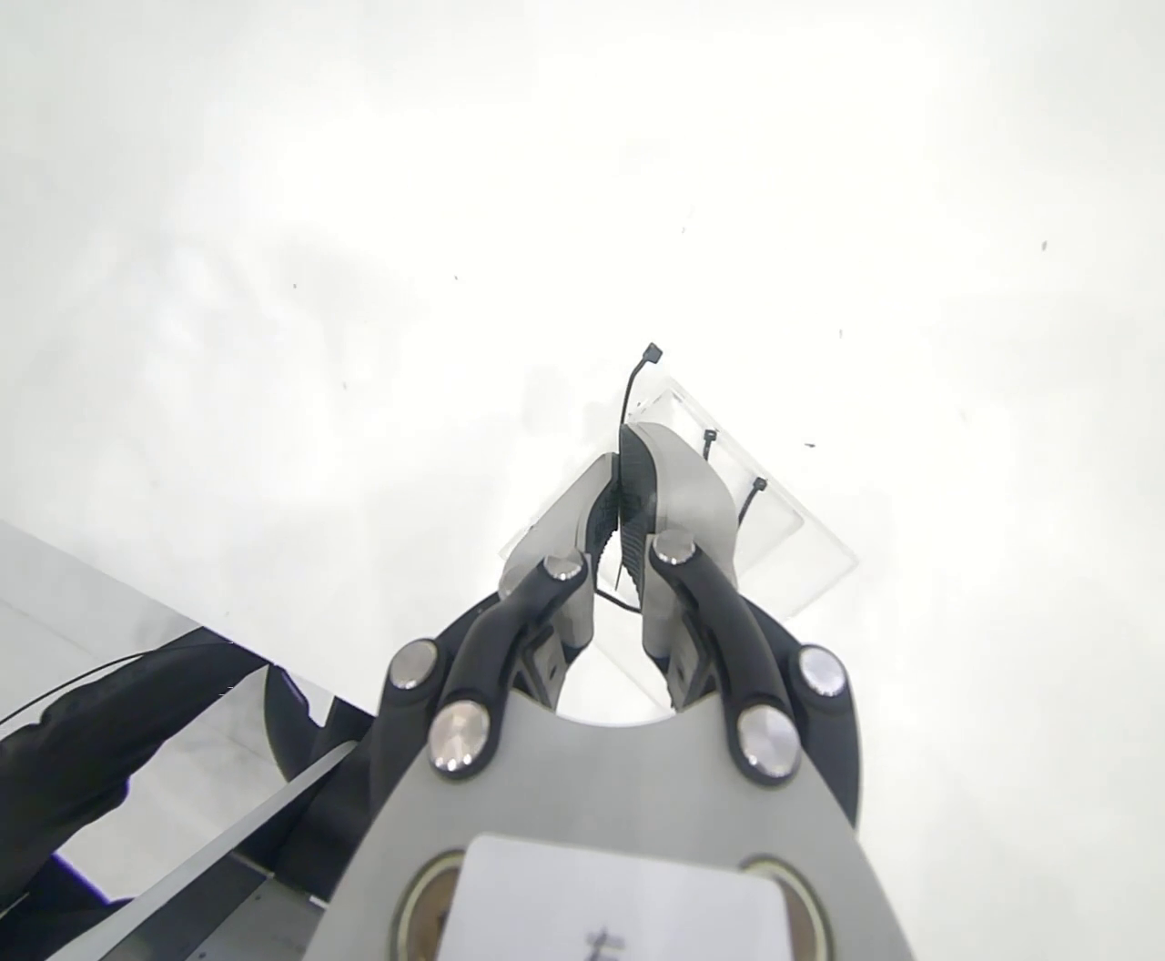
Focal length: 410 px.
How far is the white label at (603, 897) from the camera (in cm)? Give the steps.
True size ~ 3.4 cm
Edge pixels: (454, 897), (783, 897)
Size in pixels = 783 - 454 = 329 px
Depth = focal length * true size / size in pixels = 410 * 3.4 / 329 = 4.2 cm
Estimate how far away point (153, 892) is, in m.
0.31
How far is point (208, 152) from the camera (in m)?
0.18
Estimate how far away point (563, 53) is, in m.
0.16
